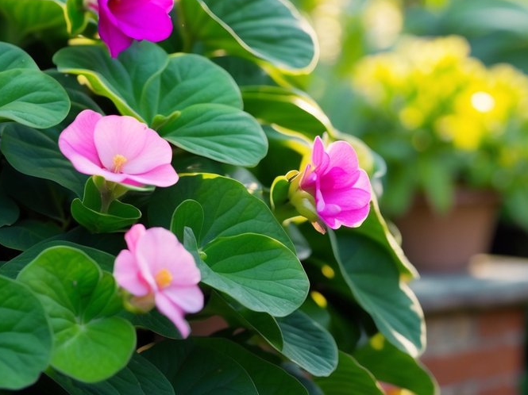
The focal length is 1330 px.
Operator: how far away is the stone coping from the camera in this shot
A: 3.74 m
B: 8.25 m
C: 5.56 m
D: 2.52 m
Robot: D
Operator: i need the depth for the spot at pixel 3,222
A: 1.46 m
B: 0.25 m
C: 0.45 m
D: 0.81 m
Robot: A
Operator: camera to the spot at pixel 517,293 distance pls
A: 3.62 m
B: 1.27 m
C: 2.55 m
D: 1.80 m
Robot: C
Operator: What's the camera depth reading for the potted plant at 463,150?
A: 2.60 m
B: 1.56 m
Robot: A
